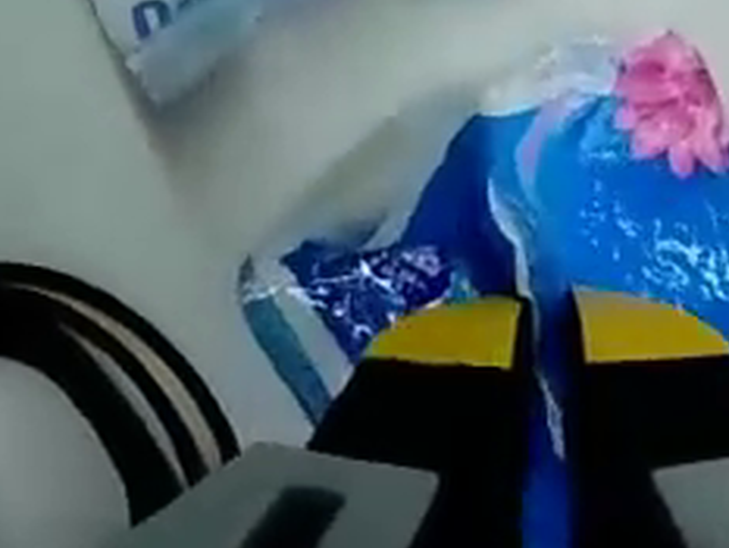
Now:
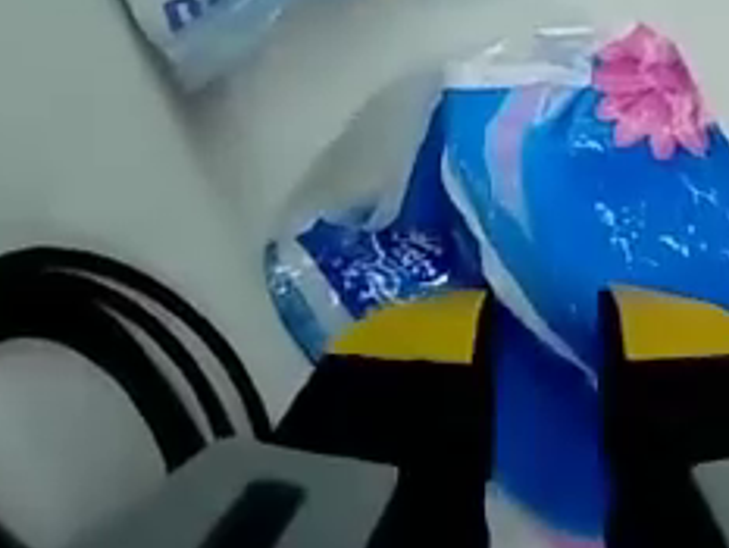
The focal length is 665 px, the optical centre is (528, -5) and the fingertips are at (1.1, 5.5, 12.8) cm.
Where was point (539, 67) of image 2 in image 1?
[571, 77]
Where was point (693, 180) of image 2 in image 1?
[712, 199]
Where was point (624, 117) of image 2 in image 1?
[641, 128]
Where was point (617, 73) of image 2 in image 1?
[640, 81]
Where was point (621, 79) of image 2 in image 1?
[643, 88]
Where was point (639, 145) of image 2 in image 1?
[657, 159]
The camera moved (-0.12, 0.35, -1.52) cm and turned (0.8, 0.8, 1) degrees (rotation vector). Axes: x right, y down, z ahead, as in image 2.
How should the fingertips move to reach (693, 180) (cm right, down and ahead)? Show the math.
Match in image 1: (712, 199)
Lens distortion: too large to triangulate
Depth by eye ≈ 14.7 cm
Right of the camera ≈ 3.8 cm
Down from the camera ≈ 4.3 cm
From the fingertips = (right, down, depth) - fingertips = (3.8, 4.3, 14.7) - (1.1, 5.5, 12.8) = (2.7, -1.2, 1.9) cm
Between the fingers? no
